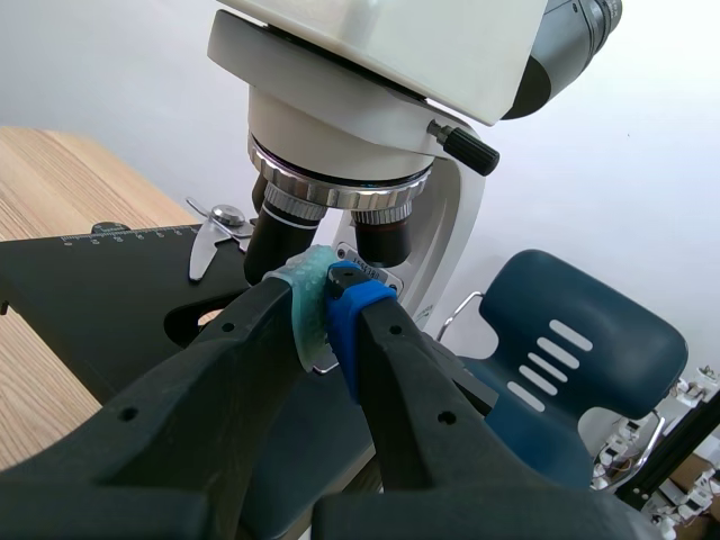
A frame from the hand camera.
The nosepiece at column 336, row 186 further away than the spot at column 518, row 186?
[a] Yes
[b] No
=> b
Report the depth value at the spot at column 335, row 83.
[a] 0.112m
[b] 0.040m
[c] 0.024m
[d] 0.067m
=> a
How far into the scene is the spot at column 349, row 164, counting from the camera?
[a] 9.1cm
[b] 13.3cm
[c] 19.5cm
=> b
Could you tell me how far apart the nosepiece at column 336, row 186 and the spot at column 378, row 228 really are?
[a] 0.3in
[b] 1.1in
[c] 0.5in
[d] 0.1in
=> b
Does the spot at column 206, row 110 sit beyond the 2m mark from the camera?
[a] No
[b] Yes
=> a
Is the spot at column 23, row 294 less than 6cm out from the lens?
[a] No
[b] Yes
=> a
